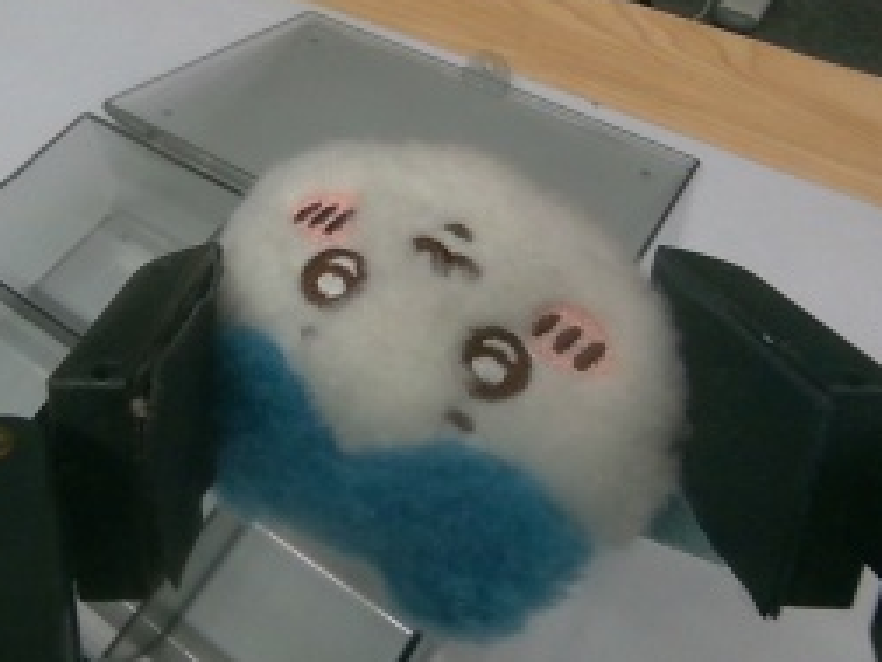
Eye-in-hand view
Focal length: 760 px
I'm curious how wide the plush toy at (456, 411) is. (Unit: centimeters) 5.4
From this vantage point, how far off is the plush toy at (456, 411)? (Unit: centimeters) 7.0
